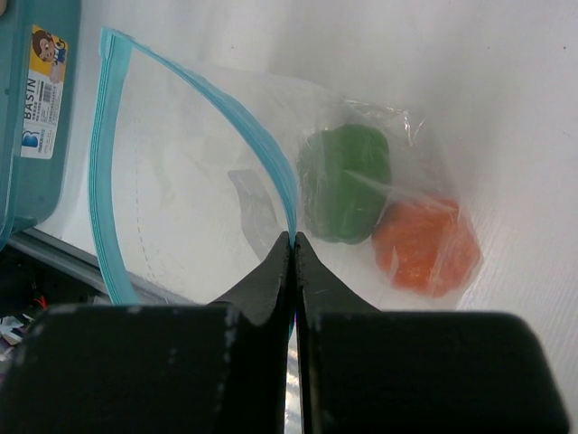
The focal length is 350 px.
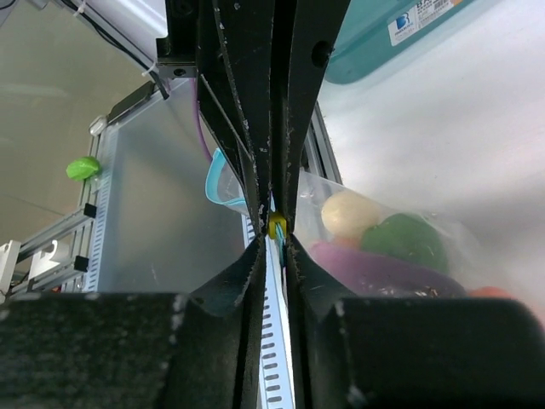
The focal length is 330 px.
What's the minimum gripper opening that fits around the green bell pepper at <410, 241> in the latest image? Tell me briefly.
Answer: 4.5 centimetres
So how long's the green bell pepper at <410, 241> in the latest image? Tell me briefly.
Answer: 7.1 centimetres or so.
